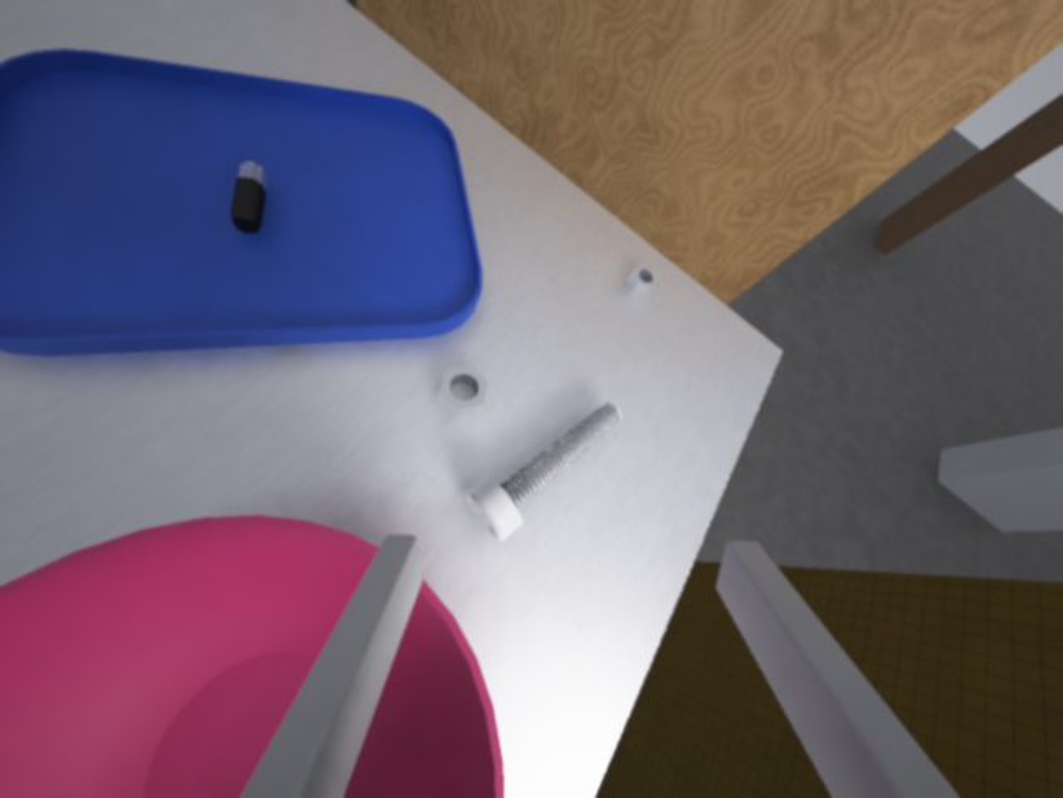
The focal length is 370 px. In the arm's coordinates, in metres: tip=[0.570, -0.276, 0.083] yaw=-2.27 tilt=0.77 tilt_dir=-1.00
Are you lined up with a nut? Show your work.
Nut: at (645, 276)
Going straight down, the gripper lands at: (497, 551)
Offset right in the picture ≈ 0.112 m
Offset up in the picture ≈ 0.209 m
Picture right, in the arm's axes = (cos(yaw), sin(yaw)) = (cos(-2.27), sin(-2.27)) = (-0.644, -0.765)
Picture up, in the arm's axes = (-sin(yaw), cos(yaw)) = (0.765, -0.644)
Move = offset right × picture right + offset up × picture up = 0.112 × (-0.644, -0.765) + 0.209 × (0.765, -0.644) = (0.088, -0.220) m
New position = tip + move = (0.570, -0.276) + (0.088, -0.220) = (0.658, -0.496) m
Distance to move = √(0.088² + (-0.220)²) = 0.237 m
Lined up (within 0.02 m)? 0.237 ≥ 0.02, so no
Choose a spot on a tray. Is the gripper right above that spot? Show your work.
Tray: at (163, 230)
Going straight down, the gripper lands at: (497, 551)
Offset right in the picture ≈ -0.201 m
Offset up in the picture ≈ 0.166 m
Picture right, in the arm's axes = (cos(yaw), sin(yaw)) = (cos(-2.27), sin(-2.27)) = (-0.644, -0.765)
Picture up, in the arm's axes = (-sin(yaw), cos(yaw)) = (0.765, -0.644)
Move = offset right × picture right + offset up × picture up = -0.201 × (-0.644, -0.765) + 0.166 × (0.765, -0.644) = (0.256, 0.047) m
New position = tip + move = (0.570, -0.276) + (0.256, 0.047) = (0.826, -0.229) m
Distance to move = √(0.256² + 0.047²) = 0.260 m
Lined up (within 0.02 m)? 0.260 ≥ 0.02, so no
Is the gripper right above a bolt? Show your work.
Bolt: at (537, 472)
Going straight down, the gripper lands at: (497, 551)
Offset right in the picture ≈ 0.016 m
Offset up in the picture ≈ 0.040 m
Picture right, in the arm's axes = (cos(yaw), sin(yaw)) = (cos(-2.27), sin(-2.27)) = (-0.644, -0.765)
Picture up, in the arm's axes = (-sin(yaw), cos(yaw)) = (0.765, -0.644)
Move = offset right × picture right + offset up × picture up = 0.016 × (-0.644, -0.765) + 0.040 × (0.765, -0.644) = (0.020, -0.038) m
New position = tip + move = (0.570, -0.276) + (0.020, -0.038) = (0.590, -0.314) m
Distance to move = √(0.020² + (-0.038)²) = 0.043 m
Lined up (within 0.02 m)? 0.043 ≥ 0.02, so no
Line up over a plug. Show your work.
Plug: at (249, 198)
Going straight down, the gripper lands at: (497, 551)
Offset right in the picture ≈ -0.159 m
Offset up in the picture ≈ 0.189 m
Picture right, in the arm's axes = (cos(yaw), sin(yaw)) = (cos(-2.27), sin(-2.27)) = (-0.644, -0.765)
Picture up, in the arm's axes = (-sin(yaw), cos(yaw)) = (0.765, -0.644)
Move = offset right × picture right + offset up × picture up = -0.159 × (-0.644, -0.765) + 0.189 × (0.765, -0.644) = (0.247, 0.000) m
New position = tip + move = (0.570, -0.276) + (0.247, 0.000) = (0.817, -0.276) m
Distance to move = √(0.247² + 0.000²) = 0.247 m
Lined up to begin with (within 0.02 m)? 0.247 ≥ 0.02, so no
